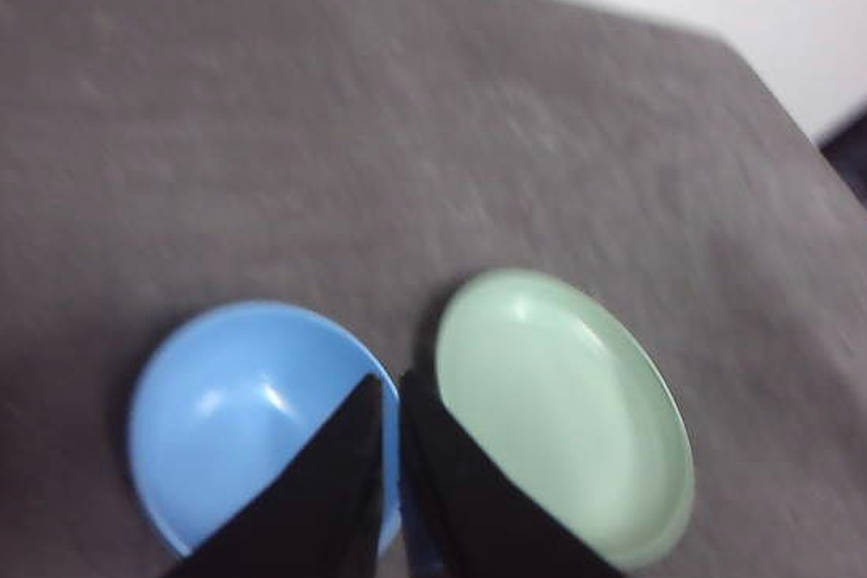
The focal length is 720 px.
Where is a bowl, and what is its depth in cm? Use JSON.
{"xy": [547, 380], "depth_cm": 50.3}
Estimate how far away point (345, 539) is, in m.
0.083
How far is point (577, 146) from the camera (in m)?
0.726
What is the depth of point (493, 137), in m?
0.665
